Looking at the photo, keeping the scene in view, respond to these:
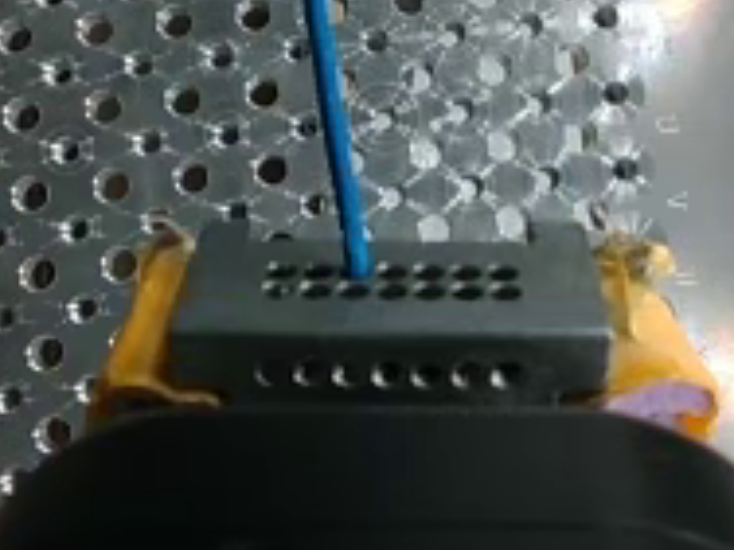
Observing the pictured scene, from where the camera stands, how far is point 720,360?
0.313 meters

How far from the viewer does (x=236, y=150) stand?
30.6 cm

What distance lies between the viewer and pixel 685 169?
0.313m

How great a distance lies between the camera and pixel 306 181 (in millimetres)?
307

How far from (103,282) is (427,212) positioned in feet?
0.281

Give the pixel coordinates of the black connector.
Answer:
[380, 298]

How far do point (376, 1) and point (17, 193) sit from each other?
4.16 inches

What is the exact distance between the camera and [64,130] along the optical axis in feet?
0.996

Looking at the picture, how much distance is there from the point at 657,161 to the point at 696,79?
0.082ft

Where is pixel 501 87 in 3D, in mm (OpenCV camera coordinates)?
(36, -50, 311)

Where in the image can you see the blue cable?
(322,5)

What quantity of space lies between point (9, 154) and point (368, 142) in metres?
0.092

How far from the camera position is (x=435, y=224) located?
1.016 feet

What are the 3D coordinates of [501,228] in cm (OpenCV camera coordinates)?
(3.6, -1.2, 31.2)

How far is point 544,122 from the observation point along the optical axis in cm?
31.1

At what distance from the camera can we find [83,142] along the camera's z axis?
304 mm
